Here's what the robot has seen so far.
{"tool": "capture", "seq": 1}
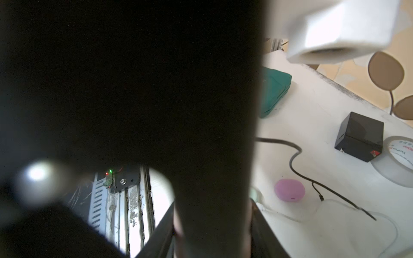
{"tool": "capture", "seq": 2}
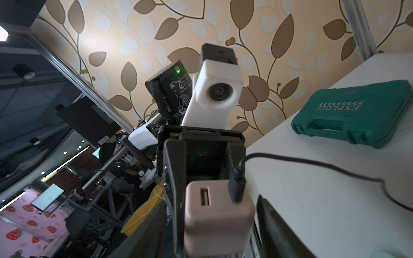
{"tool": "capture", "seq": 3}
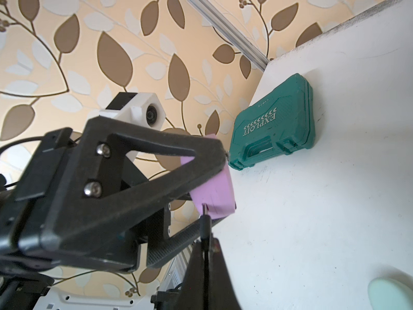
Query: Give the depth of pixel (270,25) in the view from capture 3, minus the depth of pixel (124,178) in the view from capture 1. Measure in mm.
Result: 204 mm
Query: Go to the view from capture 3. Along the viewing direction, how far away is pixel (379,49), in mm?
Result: 335 mm
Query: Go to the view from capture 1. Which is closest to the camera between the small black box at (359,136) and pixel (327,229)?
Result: pixel (327,229)
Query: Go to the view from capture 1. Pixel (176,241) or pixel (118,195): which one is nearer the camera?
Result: pixel (176,241)
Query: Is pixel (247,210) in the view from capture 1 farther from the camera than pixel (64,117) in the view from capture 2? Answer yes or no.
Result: no
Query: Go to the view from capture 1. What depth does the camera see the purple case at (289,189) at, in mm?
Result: 325 mm
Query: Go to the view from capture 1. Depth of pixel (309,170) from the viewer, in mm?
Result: 350 mm
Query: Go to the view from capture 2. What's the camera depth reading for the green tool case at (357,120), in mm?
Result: 384 mm
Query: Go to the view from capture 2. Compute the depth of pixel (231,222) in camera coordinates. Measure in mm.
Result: 87 mm
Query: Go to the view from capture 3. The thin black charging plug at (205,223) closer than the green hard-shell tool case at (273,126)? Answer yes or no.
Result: yes
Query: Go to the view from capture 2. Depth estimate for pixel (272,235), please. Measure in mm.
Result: 70 mm
